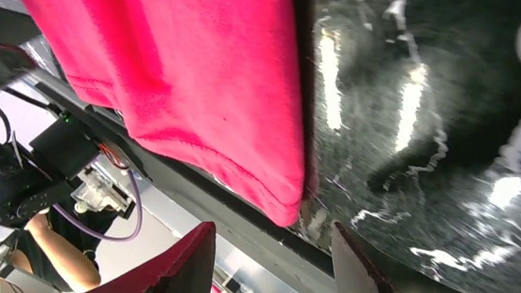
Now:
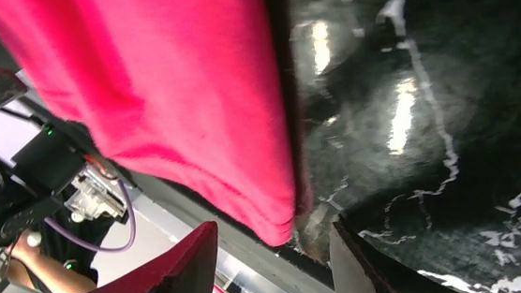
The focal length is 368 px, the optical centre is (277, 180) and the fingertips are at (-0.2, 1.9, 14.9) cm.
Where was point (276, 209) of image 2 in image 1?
[286, 189]
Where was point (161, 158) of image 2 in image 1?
[182, 141]
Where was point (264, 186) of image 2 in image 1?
[277, 167]
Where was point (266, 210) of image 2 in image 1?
[276, 191]
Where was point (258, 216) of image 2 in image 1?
[268, 197]
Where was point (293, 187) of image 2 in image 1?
[303, 168]
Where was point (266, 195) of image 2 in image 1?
[278, 175]
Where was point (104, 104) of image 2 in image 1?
[136, 86]
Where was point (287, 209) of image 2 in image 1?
[296, 189]
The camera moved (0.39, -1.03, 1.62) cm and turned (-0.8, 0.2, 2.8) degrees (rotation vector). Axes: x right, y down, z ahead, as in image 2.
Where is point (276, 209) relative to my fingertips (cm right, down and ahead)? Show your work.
Same point in image 1: (286, 189)
Lens distortion: small
Corrected for the turn = (286, 189) rotated by (0.8, -0.2, -2.8) degrees = (285, 183)
Parallax in y = 183 - 209 = -26 px
Pixels from centre = 183 - 180 = 3 px
Depth = (focal length * move down - pixels from centre * move ahead) / parallax = (368 * (-1.03) - 3 * 1.62) / (-26) = (-379.04 - 4.86) / (-26) = -383.9 / (-26) = 14.8 cm
Right of the camera = (x - centre x) * depth / focal length = (276 - 277) * 14.8 / 368 = 0.0 cm
Down from the camera = (y - centre y) * depth / focal length = (209 - 180) * 14.8 / 368 = 1.2 cm
Offset = (right, down, depth) - fingertips = (0.0, 1.2, 14.8) - (-0.2, 1.9, 14.9) = (0.2, -0.7, -0.1) cm
Between the fingers? maybe
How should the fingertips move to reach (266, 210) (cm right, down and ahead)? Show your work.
Same point in image 1: (276, 191)
Lens distortion: small
Corrected for the turn = (276, 191) rotated by (0.8, -0.2, -2.8) degrees = (275, 186)
Parallax in y = 186 - 210 = -24 px
Pixels from centre = 186 - 180 = 6 px
Depth = (focal length * move down - pixels from centre * move ahead) / parallax = (368 * (-1.03) - 6 * 1.62) / (-24) = (-379.04 - 9.72) / (-24) = -388.76 / (-24) = 16.2 cm
Right of the camera = (x - centre x) * depth / focal length = (266 - 277) * 16.2 / 368 = -0.5 cm
Down from the camera = (y - centre y) * depth / focal length = (210 - 180) * 16.2 / 368 = 1.3 cm
Offset = (right, down, depth) - fingertips = (-0.5, 1.3, 16.2) - (-0.2, 1.9, 14.9) = (-0.3, -0.6, 1.3) cm
Between the fingers? maybe
